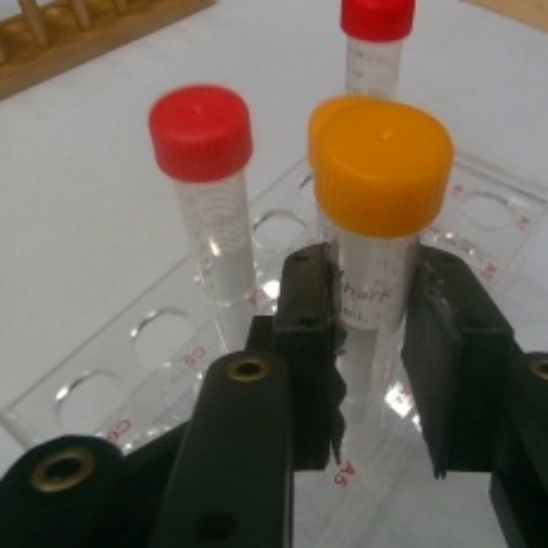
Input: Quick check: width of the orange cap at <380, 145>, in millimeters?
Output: 17
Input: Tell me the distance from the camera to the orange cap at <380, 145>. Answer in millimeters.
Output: 64
